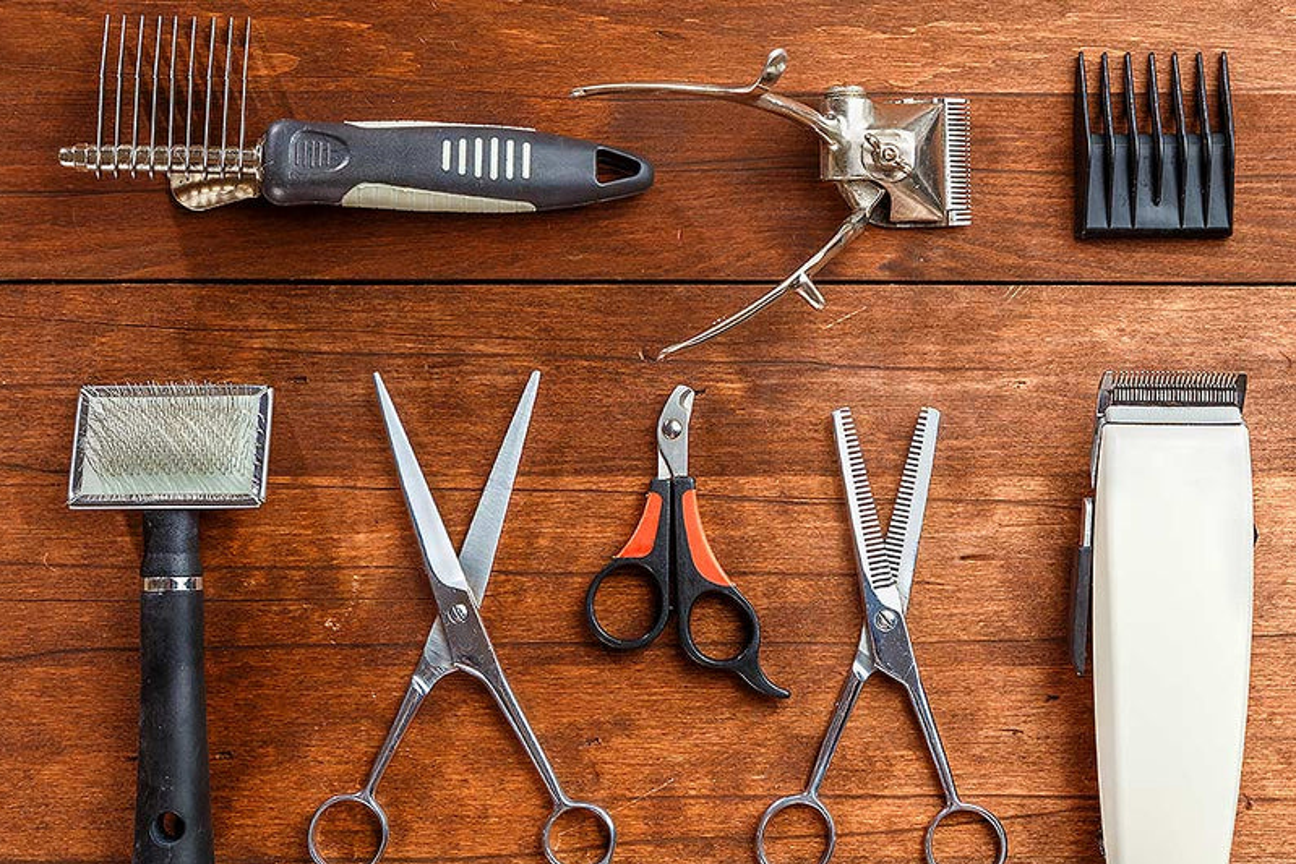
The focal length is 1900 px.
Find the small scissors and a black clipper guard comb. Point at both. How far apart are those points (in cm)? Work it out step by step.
Small scissors: at (466, 642), depth: about 59.3 cm
Black clipper guard comb: at (1154, 159), depth: about 60.4 cm
Gap in the image plane: about 26.5 cm
Depth gap = 60.4 - 59.3 = 1.1 cm
Distance = sqrt(gap in the image plane^2 + depth gap^2) = sqrt(26.5^2 + 1.1^2) = 26.5 cm
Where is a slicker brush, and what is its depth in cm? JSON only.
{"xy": [172, 490], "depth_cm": 58.2}
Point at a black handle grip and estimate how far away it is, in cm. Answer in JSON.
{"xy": [442, 166], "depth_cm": 58.8}
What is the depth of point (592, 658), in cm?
60.4
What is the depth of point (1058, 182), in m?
0.613
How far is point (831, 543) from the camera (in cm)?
60.6
